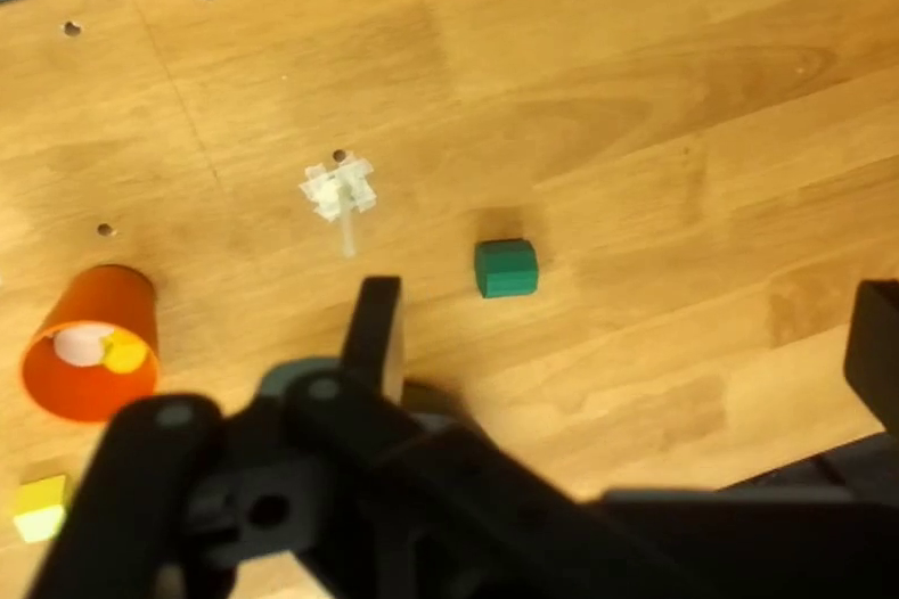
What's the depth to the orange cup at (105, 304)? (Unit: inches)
20.0 in.

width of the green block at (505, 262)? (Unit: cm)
4.3 cm.

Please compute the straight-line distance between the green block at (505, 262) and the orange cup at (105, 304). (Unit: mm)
255 mm.

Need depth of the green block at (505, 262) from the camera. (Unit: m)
0.571 m.

